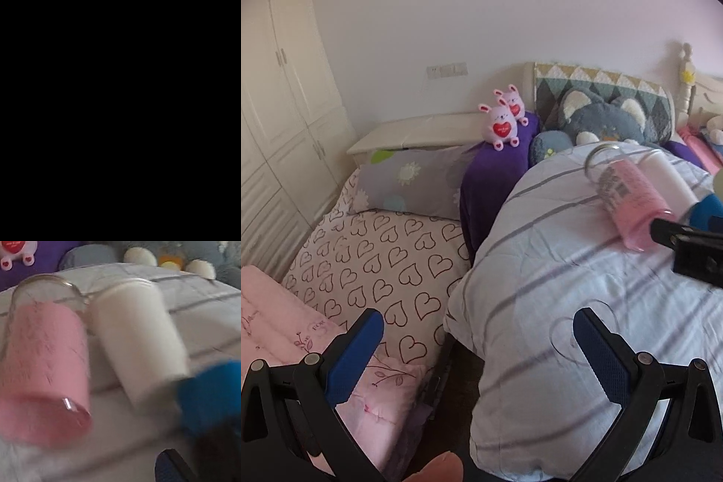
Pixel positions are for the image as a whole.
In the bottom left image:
How much extra depth does pixel (41,266) have over pixel (209,362)?
Options: 184 mm | 383 mm
383 mm
Determine whether the white cup at pixel (139,345) is positioned at a distance of less than 100 mm from the camera.
Options: Yes | No
No
Distance, pixel (41,266) to the white cup at pixel (139,345)?
Options: 1158 mm | 543 mm
543 mm
Who's farther from the camera here, pixel (47,310) or pixel (52,283)?
Options: pixel (47,310) | pixel (52,283)
pixel (52,283)
